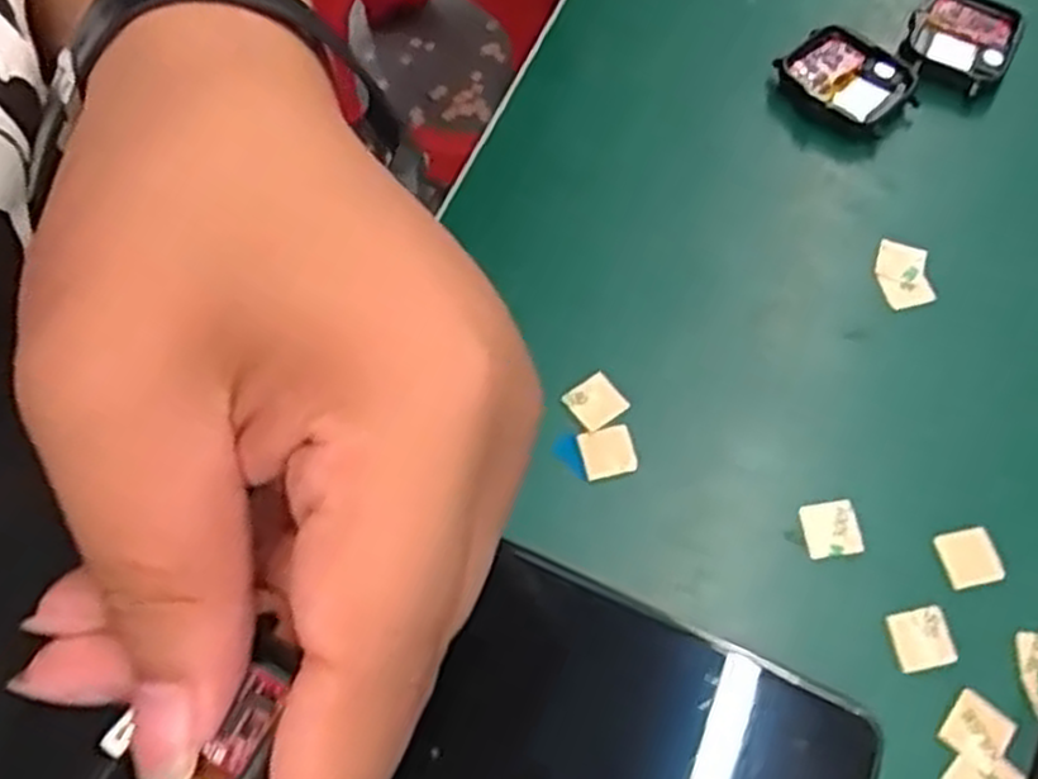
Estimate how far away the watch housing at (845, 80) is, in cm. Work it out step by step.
Opposite edges: (793, 49), (901, 112)
Actual size ≈ 4.6 cm
Size in the image = sqrt((901 - 793)^2 + (112 - 49)^2) = 125 px
Focal length ≈ 960 px
Distance from the camera = focal length * actual size / size in the image = 960 * 4.6 / 125 = 35.3 cm
